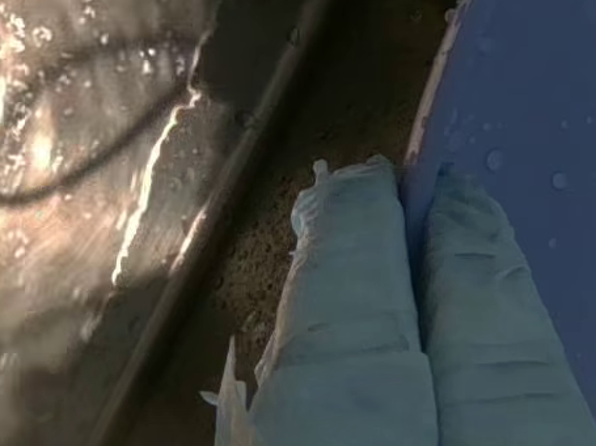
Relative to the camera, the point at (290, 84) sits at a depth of 38.7 cm.
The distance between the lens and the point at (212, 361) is 37.4 cm.
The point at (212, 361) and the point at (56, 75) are 14.1 cm apart.
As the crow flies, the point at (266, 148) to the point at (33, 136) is 10.2 cm.
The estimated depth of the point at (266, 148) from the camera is 38.9 cm.
